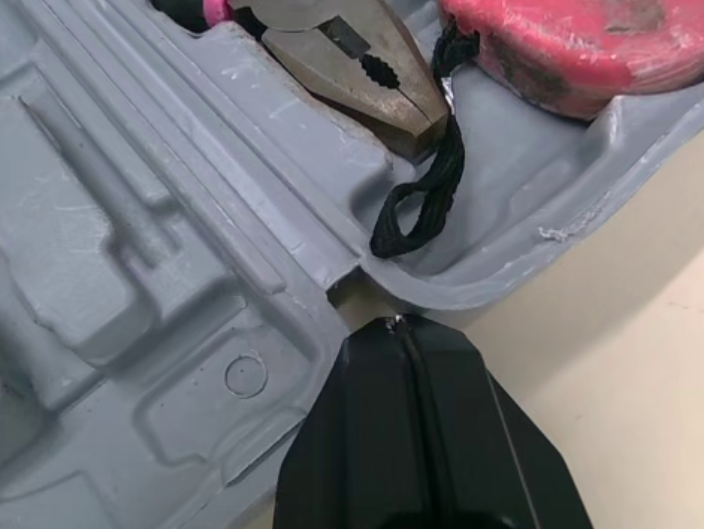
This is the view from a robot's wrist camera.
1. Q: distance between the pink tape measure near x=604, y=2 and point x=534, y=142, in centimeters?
2.8 cm.
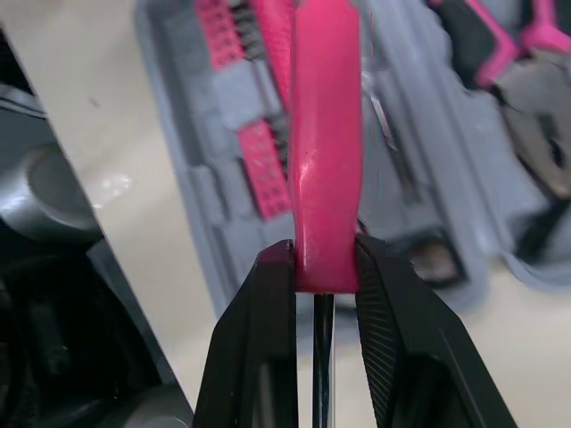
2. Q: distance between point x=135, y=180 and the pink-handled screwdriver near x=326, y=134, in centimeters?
15.3 cm.
